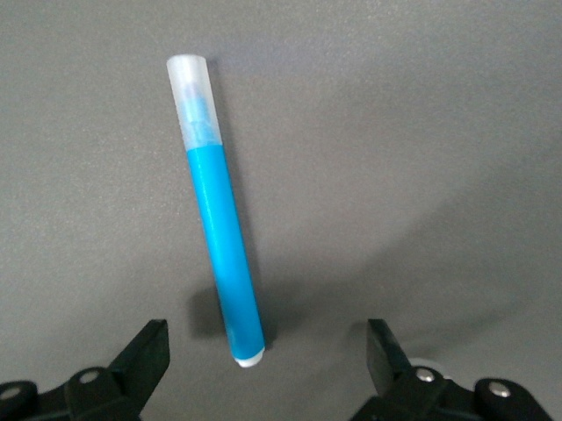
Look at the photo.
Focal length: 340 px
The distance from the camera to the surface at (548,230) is 0.14 meters.
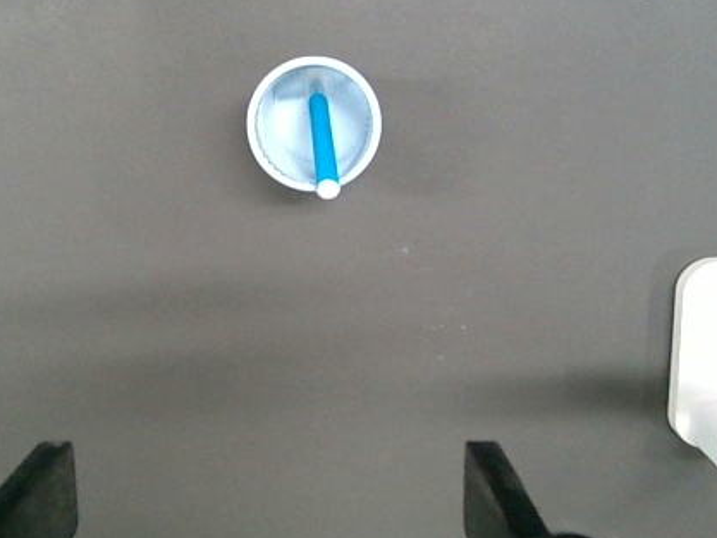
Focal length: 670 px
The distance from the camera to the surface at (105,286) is 0.57 meters.
